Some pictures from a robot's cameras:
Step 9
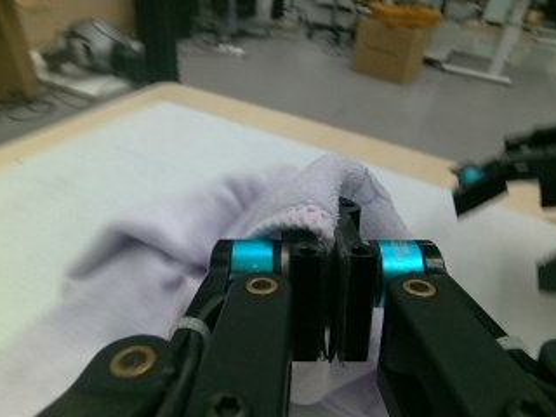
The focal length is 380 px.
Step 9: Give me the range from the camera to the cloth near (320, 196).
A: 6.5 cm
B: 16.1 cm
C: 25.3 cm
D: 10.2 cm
D
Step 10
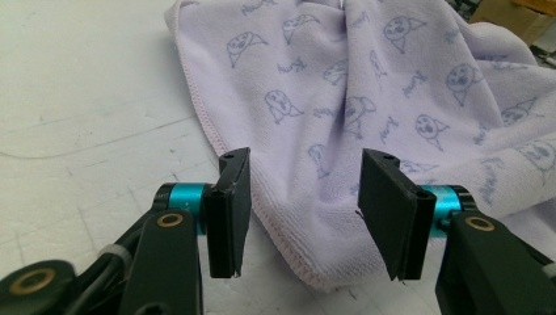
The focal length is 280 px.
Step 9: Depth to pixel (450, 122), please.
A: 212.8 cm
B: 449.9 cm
A
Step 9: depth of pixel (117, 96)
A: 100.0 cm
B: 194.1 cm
B
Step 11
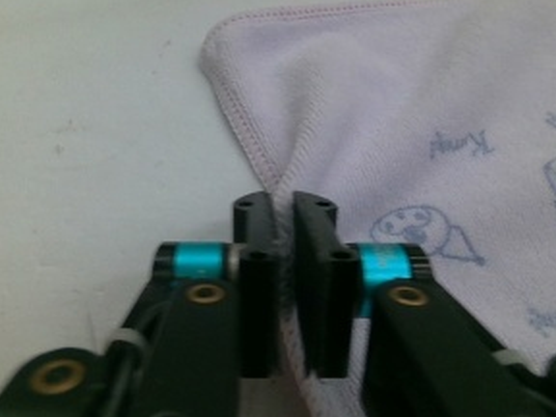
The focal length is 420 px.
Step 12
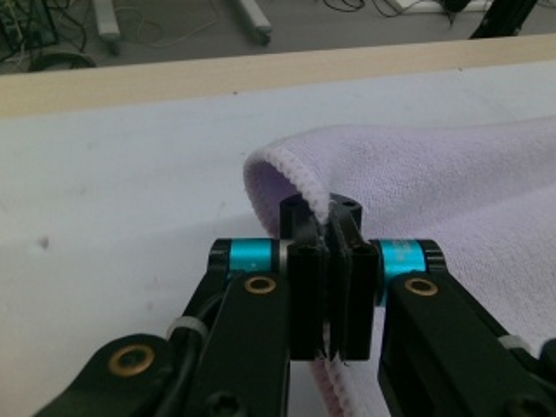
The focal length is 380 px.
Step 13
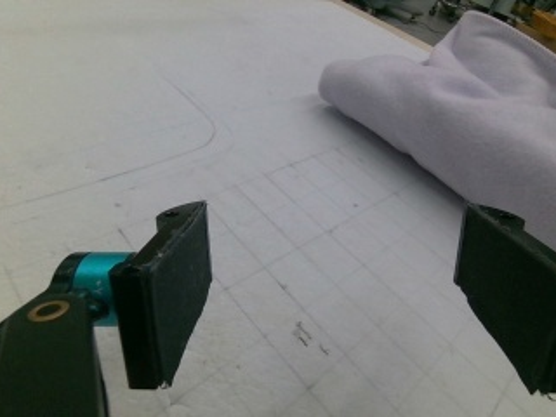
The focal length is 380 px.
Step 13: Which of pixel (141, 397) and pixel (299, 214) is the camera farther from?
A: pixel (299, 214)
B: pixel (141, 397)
A
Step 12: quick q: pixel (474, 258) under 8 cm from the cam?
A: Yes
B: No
B
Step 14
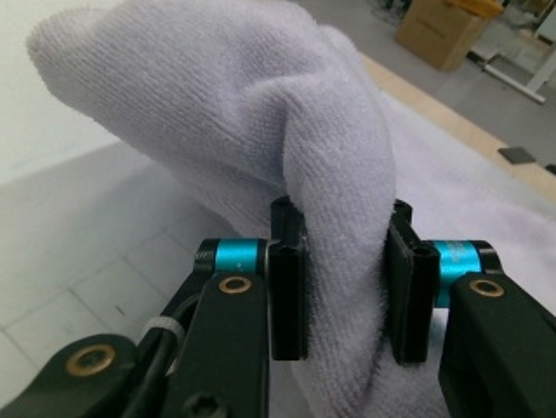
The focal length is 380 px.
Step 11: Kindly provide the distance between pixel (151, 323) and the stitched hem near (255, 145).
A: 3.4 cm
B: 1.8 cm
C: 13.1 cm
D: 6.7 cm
D
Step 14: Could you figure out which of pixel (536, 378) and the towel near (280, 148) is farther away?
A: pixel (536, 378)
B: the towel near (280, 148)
B
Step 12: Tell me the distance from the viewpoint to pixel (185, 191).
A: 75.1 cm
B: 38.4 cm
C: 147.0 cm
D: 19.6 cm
D
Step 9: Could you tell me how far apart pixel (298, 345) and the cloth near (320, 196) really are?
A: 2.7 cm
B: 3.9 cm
B
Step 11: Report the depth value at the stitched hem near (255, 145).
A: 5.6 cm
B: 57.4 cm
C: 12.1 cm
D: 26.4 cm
C
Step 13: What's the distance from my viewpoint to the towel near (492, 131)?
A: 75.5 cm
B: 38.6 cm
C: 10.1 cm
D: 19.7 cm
D
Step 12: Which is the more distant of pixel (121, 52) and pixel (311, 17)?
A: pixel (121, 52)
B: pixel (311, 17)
B
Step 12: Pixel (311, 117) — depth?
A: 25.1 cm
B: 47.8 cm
A
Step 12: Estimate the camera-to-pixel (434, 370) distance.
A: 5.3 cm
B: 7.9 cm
A
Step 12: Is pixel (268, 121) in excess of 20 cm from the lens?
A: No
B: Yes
B
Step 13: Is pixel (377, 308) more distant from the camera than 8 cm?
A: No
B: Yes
B
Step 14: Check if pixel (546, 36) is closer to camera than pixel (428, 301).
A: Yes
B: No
B
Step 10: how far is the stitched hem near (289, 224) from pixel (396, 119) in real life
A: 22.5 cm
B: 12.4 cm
B
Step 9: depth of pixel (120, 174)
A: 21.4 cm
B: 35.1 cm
B
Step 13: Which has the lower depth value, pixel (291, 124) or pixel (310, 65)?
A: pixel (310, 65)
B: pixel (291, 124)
B
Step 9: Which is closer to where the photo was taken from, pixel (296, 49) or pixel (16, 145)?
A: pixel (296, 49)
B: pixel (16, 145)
B
